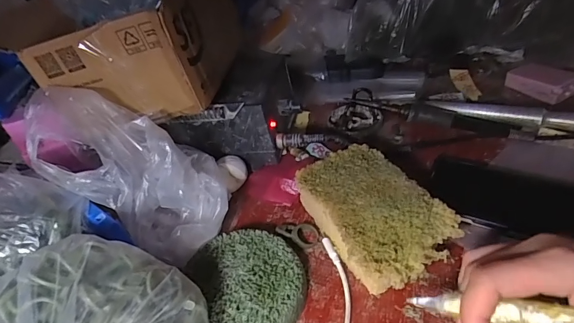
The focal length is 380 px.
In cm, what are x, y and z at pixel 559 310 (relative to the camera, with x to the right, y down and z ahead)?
(15.7, 8.6, 21.6)

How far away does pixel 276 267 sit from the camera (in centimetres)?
31.0

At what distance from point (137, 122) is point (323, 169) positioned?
0.18 meters

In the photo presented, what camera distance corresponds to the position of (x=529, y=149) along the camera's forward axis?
41.9 centimetres

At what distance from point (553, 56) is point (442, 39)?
0.16 m

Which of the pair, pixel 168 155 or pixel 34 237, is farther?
pixel 168 155

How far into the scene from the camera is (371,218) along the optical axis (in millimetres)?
314

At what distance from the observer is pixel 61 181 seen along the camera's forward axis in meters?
0.32

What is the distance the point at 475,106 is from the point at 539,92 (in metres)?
0.10

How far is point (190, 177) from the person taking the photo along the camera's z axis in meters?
0.35

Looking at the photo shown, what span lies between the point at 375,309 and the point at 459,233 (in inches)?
3.65

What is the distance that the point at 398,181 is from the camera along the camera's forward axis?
34.0 centimetres

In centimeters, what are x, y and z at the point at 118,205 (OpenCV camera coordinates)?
(-14.1, 3.7, 31.5)

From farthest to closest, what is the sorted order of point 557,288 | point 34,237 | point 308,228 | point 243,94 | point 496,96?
point 496,96, point 243,94, point 308,228, point 34,237, point 557,288

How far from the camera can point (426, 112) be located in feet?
1.45

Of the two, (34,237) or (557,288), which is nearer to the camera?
(557,288)

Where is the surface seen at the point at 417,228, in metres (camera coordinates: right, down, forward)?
(0.106, 0.055, 0.305)

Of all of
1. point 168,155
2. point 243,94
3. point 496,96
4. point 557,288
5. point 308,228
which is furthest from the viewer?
point 496,96

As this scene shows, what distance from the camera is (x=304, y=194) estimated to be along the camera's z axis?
0.35 meters

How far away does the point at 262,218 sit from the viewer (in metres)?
0.38

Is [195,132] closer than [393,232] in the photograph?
No

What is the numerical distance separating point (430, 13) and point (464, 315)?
0.44m

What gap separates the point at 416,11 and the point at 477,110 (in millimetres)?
168
